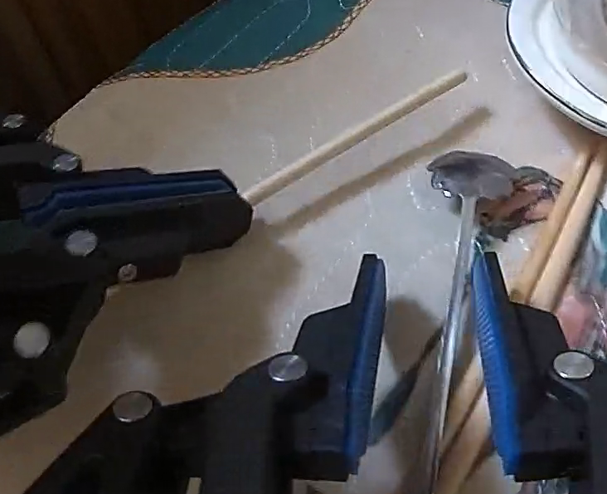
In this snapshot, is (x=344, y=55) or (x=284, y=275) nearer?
(x=284, y=275)

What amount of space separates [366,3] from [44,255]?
0.16 meters

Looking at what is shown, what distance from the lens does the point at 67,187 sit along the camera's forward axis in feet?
0.40

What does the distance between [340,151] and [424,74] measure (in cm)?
4.6

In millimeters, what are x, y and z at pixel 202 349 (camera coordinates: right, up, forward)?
(-28, -28, 138)

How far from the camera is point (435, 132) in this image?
15.9 cm

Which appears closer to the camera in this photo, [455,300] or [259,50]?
[455,300]

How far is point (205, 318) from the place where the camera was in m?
0.14

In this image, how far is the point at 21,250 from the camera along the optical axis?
9.9cm

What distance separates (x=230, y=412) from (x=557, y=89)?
0.13 metres

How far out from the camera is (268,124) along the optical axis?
17.3 cm

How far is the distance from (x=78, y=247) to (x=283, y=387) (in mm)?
58

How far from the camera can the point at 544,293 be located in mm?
126

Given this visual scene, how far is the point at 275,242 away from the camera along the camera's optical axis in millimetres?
150

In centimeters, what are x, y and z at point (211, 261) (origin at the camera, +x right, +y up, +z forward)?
(-2.7, -0.5, 15.1)

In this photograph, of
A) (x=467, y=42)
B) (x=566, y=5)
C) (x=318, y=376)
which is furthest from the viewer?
(x=467, y=42)

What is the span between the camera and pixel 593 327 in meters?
0.12

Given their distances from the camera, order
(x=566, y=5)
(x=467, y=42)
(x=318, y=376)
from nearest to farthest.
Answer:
(x=318, y=376), (x=566, y=5), (x=467, y=42)

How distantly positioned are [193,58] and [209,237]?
0.308 ft

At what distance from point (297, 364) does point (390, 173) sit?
0.09 m

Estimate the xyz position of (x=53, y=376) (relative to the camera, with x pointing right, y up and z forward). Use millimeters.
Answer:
(-50, -27, 90)

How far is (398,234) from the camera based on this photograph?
0.471 ft

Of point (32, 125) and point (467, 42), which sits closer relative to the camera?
point (32, 125)
